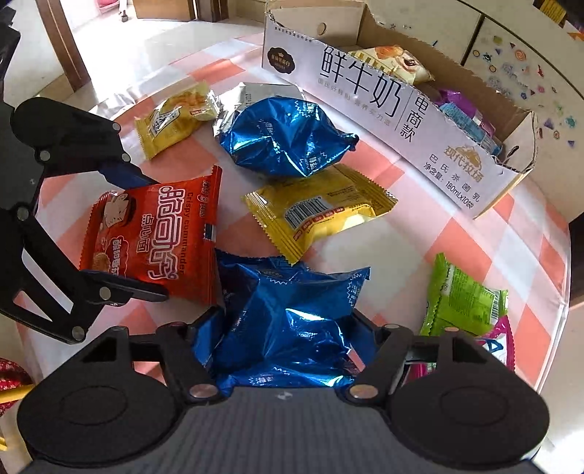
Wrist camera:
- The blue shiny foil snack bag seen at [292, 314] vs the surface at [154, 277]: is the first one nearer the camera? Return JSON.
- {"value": true}
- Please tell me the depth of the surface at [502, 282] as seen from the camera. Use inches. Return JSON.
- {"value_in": 6.8}
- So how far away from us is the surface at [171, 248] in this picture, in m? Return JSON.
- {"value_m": 0.148}
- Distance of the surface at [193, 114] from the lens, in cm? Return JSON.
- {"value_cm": 20.8}
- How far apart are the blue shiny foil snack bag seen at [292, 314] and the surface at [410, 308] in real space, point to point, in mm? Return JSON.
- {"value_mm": 95}
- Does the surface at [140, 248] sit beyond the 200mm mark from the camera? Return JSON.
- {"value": false}
